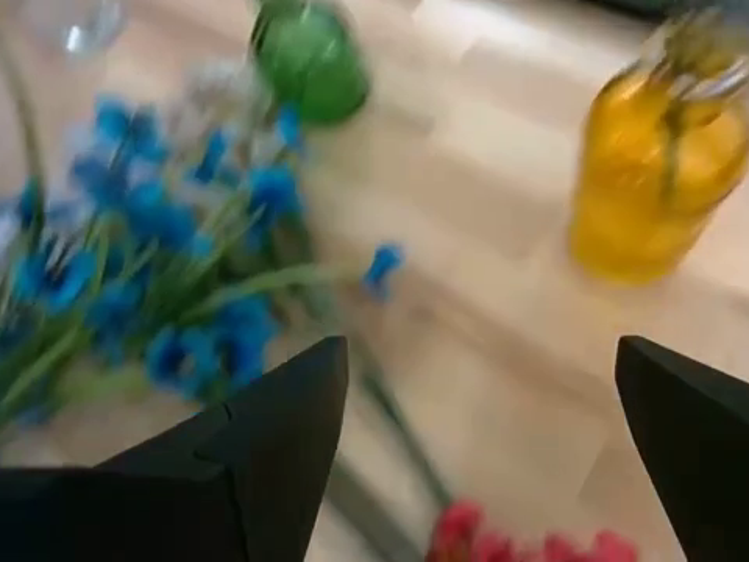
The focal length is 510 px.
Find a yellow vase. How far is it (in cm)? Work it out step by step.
Position in the image: (660, 156)
Endpoints: (596, 97), (728, 195)
Apparent size = √((728 - 596)² + (195 - 97)²) = 164 px
Actual size ≈ 6.0 cm
Distance from the camera = focal length × actual size / apparent size = 510 × 6.0 / 164 = 18.7 cm
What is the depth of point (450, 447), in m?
0.244
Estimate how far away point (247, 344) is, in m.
0.235
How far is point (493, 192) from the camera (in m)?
0.291
